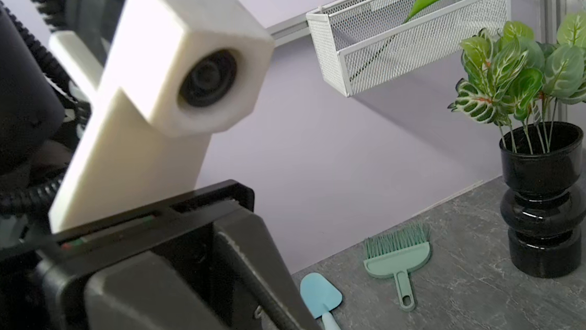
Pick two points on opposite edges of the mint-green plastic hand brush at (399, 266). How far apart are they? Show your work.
Real size ≈ 9.9 cm
Edge pixels: (364, 265), (420, 267)
Size in the image = sqrt((420 - 364)^2 + (267 - 265)^2) = 56 px
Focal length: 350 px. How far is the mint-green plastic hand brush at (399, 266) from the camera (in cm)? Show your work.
Distance from the camera = focal length * real size / size in the image = 350 * 9.9 / 56 = 61.9 cm
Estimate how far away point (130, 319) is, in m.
0.10
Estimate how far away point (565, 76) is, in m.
0.41
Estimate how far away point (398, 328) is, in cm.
50.1
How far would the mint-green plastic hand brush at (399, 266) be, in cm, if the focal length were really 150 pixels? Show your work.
Distance from the camera = focal length * real size / size in the image = 150 * 9.9 / 56 = 26.5 cm
